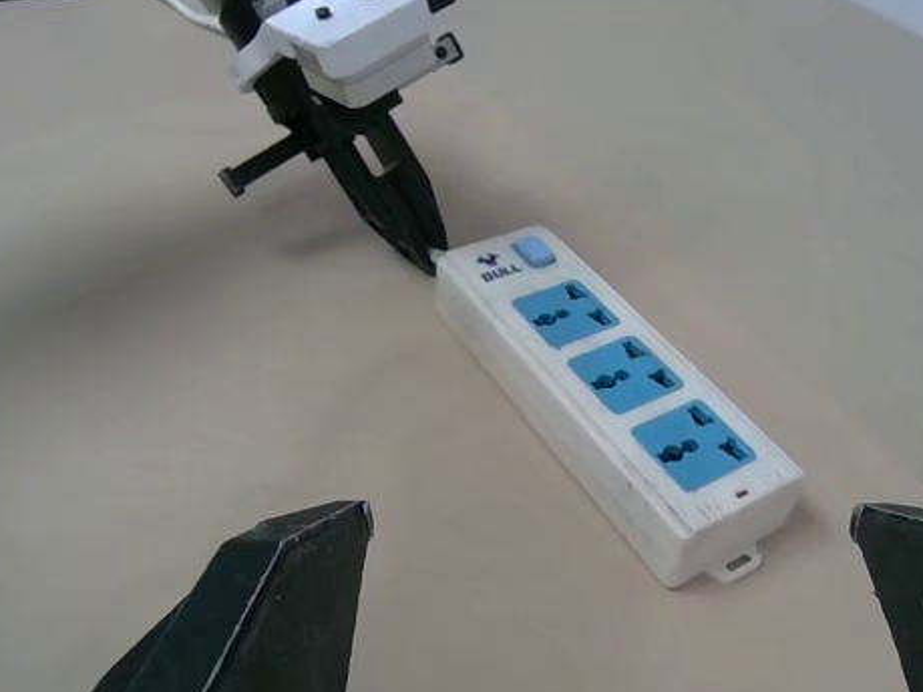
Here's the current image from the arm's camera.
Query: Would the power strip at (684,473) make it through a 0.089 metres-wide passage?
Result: Yes
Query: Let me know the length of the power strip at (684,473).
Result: 0.188 metres
